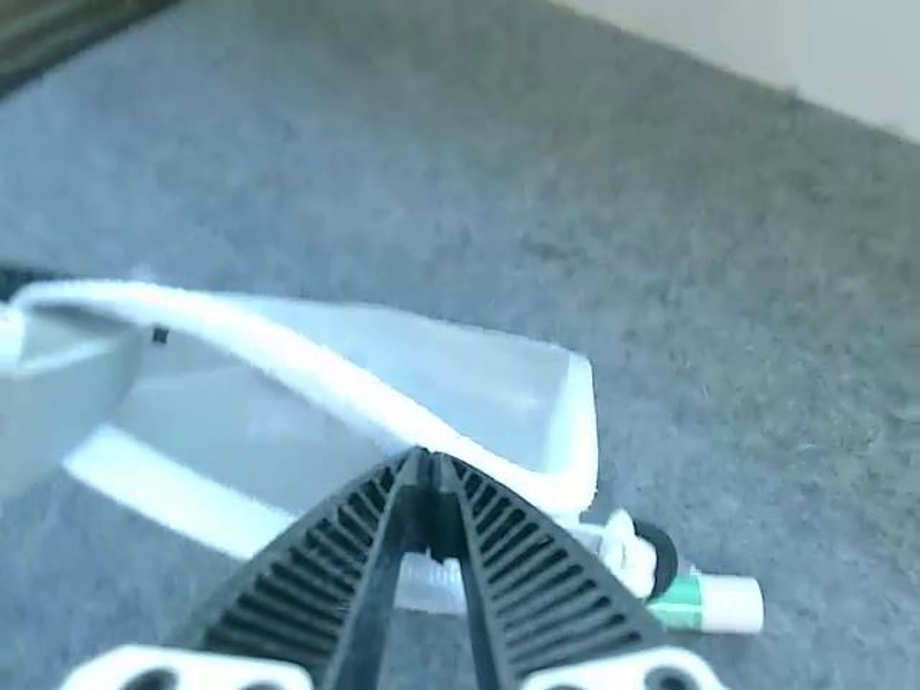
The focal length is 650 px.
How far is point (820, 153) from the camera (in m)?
0.321
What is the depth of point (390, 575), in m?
0.110
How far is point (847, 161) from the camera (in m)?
0.317
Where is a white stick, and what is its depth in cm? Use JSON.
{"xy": [703, 605], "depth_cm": 22.7}
